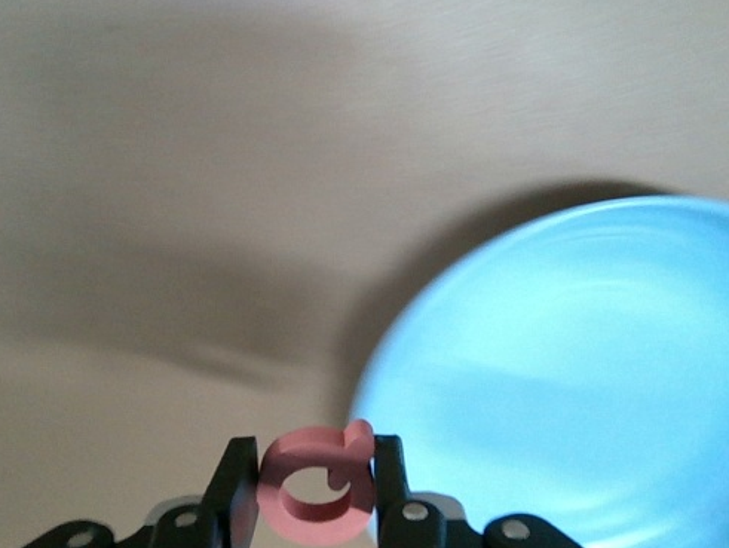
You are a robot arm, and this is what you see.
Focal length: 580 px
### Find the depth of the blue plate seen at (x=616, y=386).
236 millimetres

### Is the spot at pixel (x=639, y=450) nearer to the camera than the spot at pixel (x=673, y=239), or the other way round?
The spot at pixel (x=673, y=239)

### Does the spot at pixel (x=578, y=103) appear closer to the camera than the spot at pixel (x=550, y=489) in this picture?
Yes

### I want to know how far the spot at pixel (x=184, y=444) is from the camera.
241 millimetres

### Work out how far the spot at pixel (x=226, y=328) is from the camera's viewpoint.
221 millimetres

